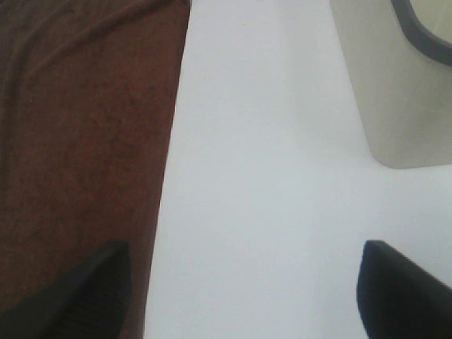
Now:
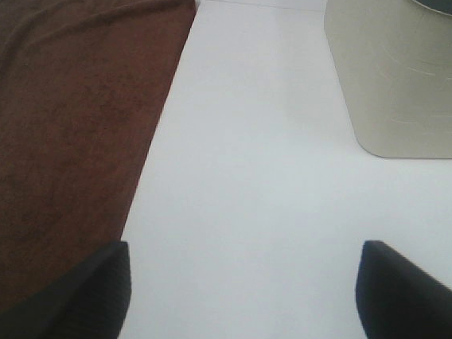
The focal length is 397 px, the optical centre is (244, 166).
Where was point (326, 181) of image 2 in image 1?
[338, 203]
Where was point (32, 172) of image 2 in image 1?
[57, 225]
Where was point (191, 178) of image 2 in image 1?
[205, 216]
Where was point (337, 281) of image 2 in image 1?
[352, 314]
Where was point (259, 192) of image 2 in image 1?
[272, 224]
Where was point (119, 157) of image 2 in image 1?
[135, 200]
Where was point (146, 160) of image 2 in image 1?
[160, 200]
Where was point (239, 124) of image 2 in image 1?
[247, 146]
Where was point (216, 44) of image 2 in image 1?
[215, 46]
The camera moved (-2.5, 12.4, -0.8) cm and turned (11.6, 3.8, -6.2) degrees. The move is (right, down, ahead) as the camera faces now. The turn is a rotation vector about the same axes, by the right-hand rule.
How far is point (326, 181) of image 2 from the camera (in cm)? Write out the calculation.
Match in image 1: (338, 203)
Lens distortion: small
With the camera's turn undone = (338, 203) rotated by (-11.6, -3.8, 6.2) degrees = (305, 295)
Disparity in y = 295 - 181 = 114 px
Pixels from centre = 295 - 166 = 129 px
Depth = (focal length * move down - pixels from centre * move ahead) / disparity = (397 * 12.4 - 129 * (-0.8)) / 114 = (4922.8 - (-103.2)) / 114 = 5026 / 114 = 44.1 cm
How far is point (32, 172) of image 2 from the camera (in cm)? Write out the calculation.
Match in image 1: (57, 225)
Lens distortion: small
With the camera's turn undone = (57, 225) rotated by (-11.6, -3.8, 6.2) degrees = (3, 290)
Disparity in y = 290 - 172 = 118 px
Pixels from centre = 290 - 166 = 124 px
Depth = (focal length * move down - pixels from centre * move ahead) / disparity = (397 * 12.4 - 124 * (-0.8)) / 118 = (4922.8 - (-99.2)) / 118 = 5022 / 118 = 42.6 cm
